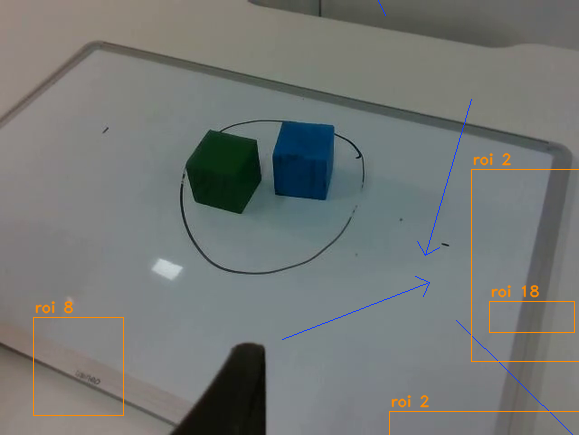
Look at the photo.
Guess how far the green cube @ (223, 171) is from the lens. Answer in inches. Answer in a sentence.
It's about 18.7 inches away.

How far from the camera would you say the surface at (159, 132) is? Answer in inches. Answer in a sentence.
I'd estimate 23.4 inches.

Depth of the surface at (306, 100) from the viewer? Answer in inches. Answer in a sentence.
I'd estimate 24.4 inches.

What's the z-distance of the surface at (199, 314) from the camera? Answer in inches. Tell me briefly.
Estimated at 17.3 inches.

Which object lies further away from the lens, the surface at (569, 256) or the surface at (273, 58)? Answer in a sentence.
The surface at (273, 58) is deeper.

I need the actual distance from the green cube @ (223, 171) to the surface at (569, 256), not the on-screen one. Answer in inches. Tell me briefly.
approx 11.8 inches

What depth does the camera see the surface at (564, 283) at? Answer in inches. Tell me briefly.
Roughly 17.7 inches.

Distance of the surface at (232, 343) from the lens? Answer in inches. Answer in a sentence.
The depth is 16.6 inches.

